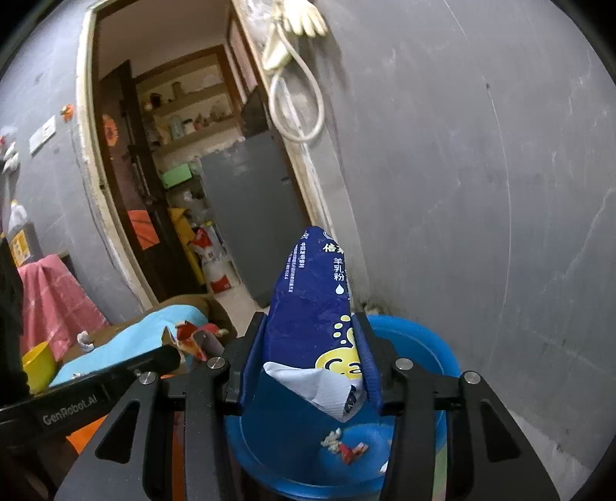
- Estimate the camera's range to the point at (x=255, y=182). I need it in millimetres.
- 1082 millimetres.
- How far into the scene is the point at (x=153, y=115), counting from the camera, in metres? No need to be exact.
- 1.46 metres.
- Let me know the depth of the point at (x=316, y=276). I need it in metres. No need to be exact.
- 0.14 metres.
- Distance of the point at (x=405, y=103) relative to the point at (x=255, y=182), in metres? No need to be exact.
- 0.83 metres.
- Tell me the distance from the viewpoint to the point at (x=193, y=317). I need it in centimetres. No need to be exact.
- 29 centimetres.
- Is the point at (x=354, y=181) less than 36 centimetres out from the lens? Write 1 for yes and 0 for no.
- 0
